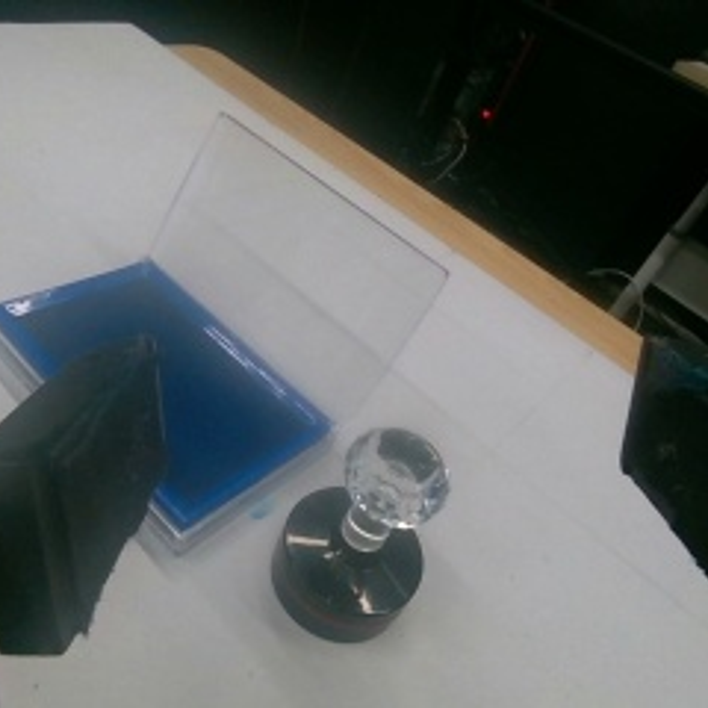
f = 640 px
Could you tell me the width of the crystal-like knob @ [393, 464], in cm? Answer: The crystal-like knob @ [393, 464]: about 3.1 centimetres.
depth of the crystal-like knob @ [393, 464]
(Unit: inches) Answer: It's 7.9 inches away.
